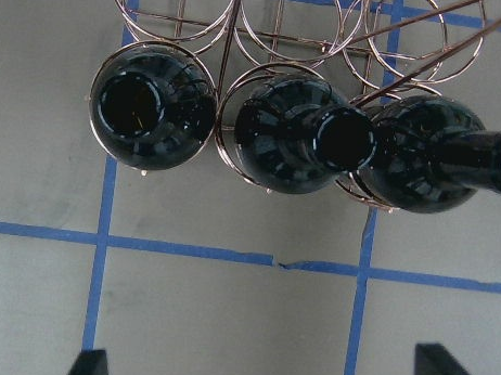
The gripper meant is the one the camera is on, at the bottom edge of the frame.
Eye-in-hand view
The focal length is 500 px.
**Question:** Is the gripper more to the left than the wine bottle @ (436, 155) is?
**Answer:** yep

